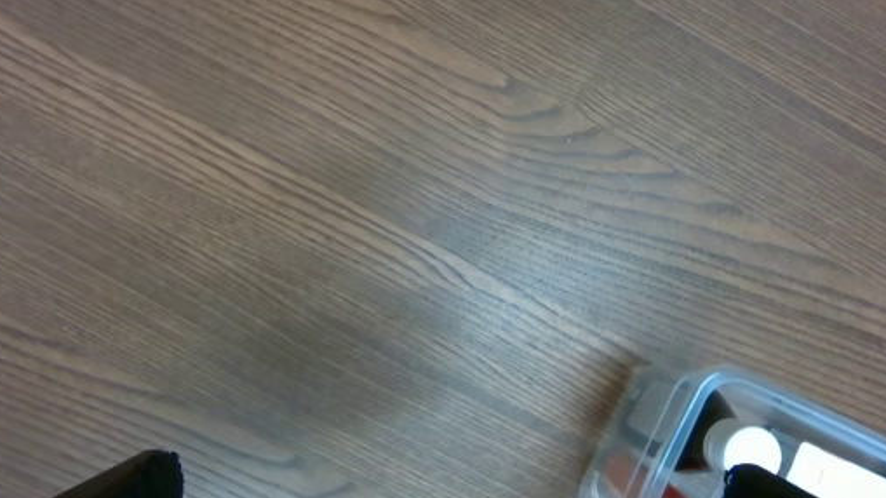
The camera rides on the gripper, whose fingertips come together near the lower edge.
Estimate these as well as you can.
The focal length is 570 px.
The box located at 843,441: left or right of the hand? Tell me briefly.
That's right.

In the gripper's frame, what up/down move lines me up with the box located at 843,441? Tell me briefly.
Shift 20.4 cm down.

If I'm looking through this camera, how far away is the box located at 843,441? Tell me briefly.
That's 39.9 cm.

